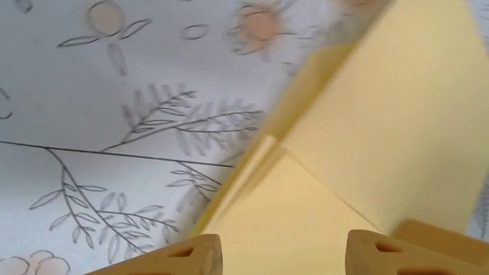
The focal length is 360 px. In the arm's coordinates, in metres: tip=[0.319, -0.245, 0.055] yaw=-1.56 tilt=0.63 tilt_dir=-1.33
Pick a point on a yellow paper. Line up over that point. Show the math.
Yellow paper: pixel (400, 136)
Going straight down, the gripper lands at: (209, 181)
Gap right in the image ≈ 0.083 m
Gap up in the image ≈ 0.003 m
Image right, in the arm's axes = (cos(yaw), sin(yaw)) = (cos(-1.56), sin(-1.56)) = (0.011, -1.000)
Image up, in the arm's axes = (-sin(yaw), cos(yaw)) = (1.000, 0.011)
Move = gap right × image right + gap up × image up = 0.083 × (0.011, -1.000) + 0.003 × (1.000, 0.011) = (0.004, -0.083) m
Target = tip + move = (0.319, -0.245) + (0.004, -0.083) = (0.323, -0.328) m
Distance to move = √(0.004² + (-0.083)²) = 0.083 m
Lined up to begin with (within 0.02 m)? 0.083 ≥ 0.02, so no
